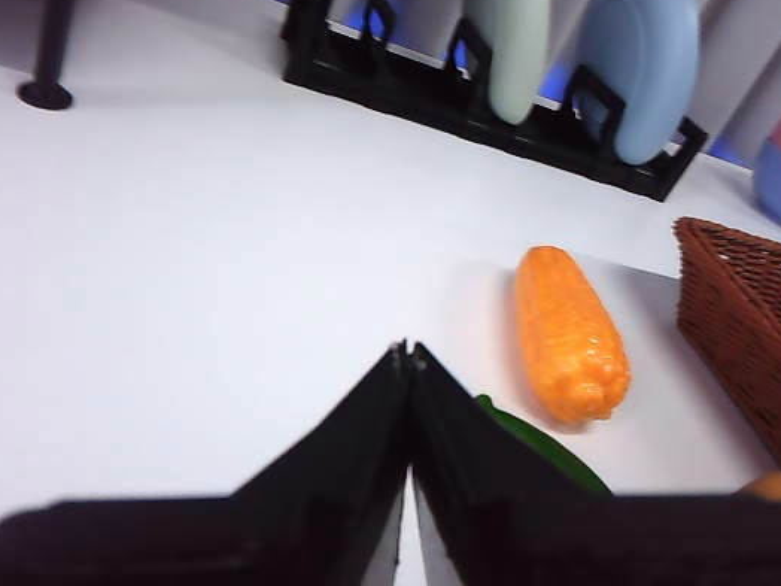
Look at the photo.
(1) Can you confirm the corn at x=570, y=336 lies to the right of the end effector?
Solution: Yes.
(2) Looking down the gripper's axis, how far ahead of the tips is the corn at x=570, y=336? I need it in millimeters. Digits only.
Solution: 167
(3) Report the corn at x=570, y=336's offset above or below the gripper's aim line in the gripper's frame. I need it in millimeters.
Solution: down: 88
